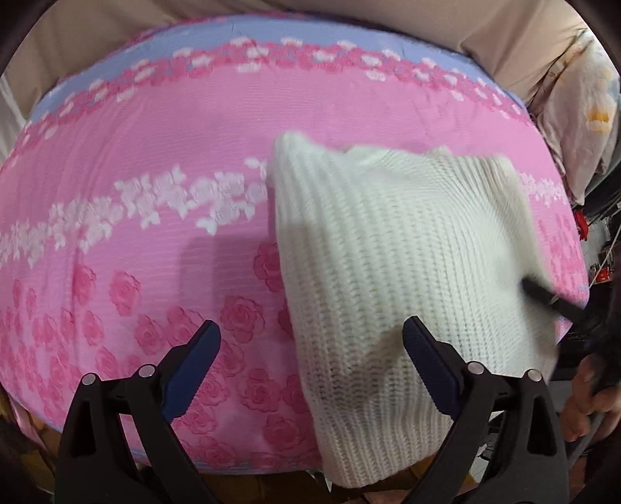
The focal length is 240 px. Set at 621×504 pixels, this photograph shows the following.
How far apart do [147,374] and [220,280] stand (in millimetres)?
120

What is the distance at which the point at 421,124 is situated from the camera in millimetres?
269

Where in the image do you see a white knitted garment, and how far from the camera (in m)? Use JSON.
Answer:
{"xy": [399, 248], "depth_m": 0.124}

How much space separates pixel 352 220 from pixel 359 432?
0.396ft

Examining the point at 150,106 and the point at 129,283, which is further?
the point at 150,106

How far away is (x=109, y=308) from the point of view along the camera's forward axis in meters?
0.152

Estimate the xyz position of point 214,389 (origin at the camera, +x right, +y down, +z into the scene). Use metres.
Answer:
(-0.074, 0.106, 0.153)

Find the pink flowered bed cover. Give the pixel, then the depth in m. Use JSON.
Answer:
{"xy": [155, 154], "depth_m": 0.198}

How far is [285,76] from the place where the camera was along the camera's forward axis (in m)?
0.258

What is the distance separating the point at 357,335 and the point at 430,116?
33.4 cm

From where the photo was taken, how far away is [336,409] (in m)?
0.109

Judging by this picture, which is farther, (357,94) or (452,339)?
(357,94)

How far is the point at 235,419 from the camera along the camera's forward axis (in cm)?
14.7

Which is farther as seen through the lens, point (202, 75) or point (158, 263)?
point (202, 75)

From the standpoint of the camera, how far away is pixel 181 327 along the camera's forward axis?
0.163 m

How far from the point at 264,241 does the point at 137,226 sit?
0.393 ft

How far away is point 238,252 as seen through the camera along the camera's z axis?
18.6cm

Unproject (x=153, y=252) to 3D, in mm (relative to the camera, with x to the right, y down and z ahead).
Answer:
(-132, 0, 172)

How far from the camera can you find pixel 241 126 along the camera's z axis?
0.729 feet
